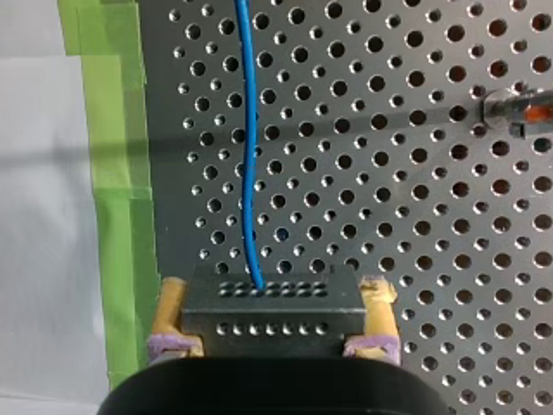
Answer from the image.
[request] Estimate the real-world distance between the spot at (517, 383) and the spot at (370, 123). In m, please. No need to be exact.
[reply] 0.17 m
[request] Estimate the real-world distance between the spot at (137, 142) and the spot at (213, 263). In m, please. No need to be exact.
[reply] 0.09 m
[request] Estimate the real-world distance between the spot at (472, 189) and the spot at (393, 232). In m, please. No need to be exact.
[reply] 0.05 m
